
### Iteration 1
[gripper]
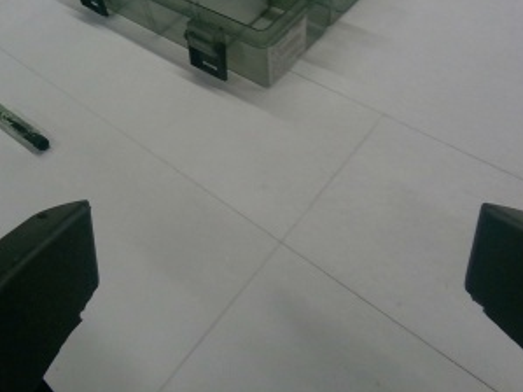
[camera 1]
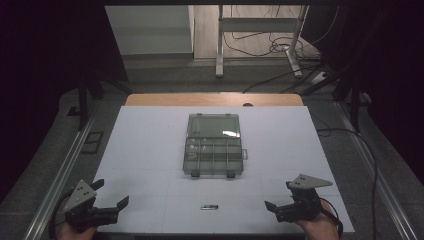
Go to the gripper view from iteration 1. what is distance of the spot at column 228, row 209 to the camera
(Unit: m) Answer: Along the camera's viewing axis, the spot at column 228, row 209 is 0.188 meters out.
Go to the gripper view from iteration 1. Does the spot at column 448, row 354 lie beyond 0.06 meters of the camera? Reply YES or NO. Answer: YES

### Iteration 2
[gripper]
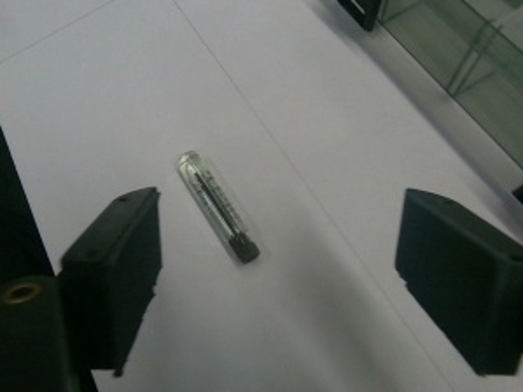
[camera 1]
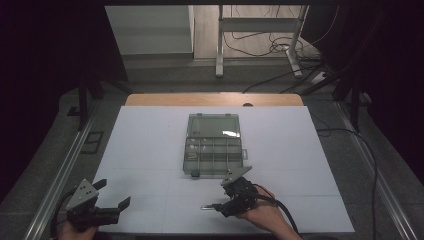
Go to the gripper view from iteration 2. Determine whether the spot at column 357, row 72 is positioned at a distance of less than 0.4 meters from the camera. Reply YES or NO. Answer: YES
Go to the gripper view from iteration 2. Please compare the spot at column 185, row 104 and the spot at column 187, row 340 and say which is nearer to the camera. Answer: Between the spot at column 187, row 340 and the spot at column 185, row 104, the nearer to the camera turns out to be the spot at column 187, row 340.
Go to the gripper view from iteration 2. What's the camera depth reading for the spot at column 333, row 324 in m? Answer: The depth at the spot at column 333, row 324 is 0.140 meters.
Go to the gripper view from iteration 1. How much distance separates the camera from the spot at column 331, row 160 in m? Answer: From the lens, the spot at column 331, row 160 is about 0.198 meters away.
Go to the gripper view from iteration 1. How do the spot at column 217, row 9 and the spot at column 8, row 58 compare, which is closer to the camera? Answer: From the camera's viewpoint, the closer of the spot at column 217, row 9 and the spot at column 8, row 58 is the spot at column 217, row 9.
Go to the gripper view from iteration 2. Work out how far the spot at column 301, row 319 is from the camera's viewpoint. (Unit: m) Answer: Relative to the camera, the spot at column 301, row 319 sits at a depth of 0.141 meters.
